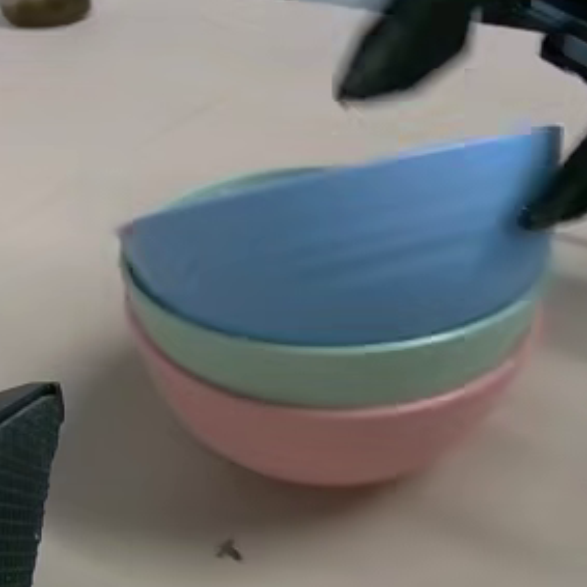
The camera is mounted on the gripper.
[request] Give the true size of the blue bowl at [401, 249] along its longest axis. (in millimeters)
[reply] 96
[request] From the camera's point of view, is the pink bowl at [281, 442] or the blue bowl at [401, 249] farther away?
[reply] pink bowl
